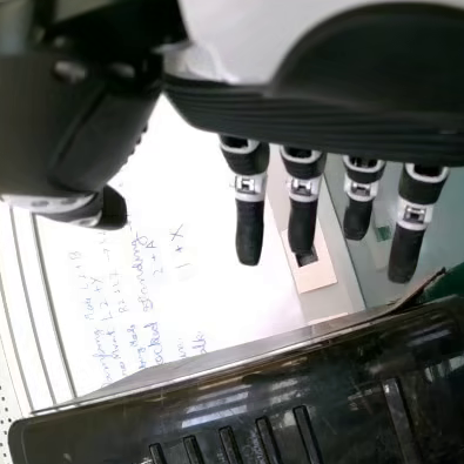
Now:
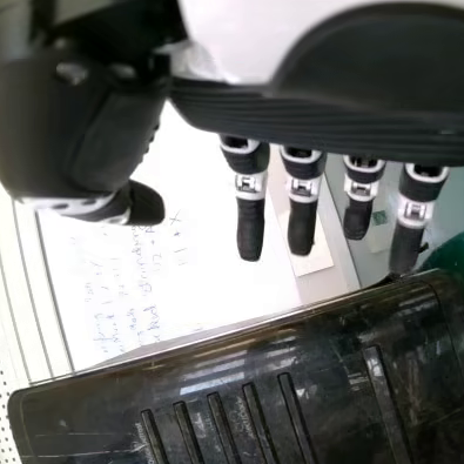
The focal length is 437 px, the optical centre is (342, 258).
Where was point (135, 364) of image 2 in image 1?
[143, 396]
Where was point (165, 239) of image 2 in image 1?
[166, 254]
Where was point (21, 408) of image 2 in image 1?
[23, 438]
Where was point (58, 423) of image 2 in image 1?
[62, 456]
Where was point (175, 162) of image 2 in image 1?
[177, 177]
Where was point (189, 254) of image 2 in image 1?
[191, 270]
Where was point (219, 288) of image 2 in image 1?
[221, 305]
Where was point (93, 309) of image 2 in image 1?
[93, 325]
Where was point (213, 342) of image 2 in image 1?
[224, 373]
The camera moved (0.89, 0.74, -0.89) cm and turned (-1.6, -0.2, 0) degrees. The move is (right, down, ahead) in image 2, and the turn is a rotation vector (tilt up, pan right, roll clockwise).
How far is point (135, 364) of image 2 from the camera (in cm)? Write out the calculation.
In image 1: (143, 396)
Lens distortion: too large to triangulate
Estimated depth ~ 20.3 cm
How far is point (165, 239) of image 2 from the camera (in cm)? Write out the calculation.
In image 1: (166, 254)
Lens distortion: too large to triangulate
Estimated depth ~ 69.0 cm
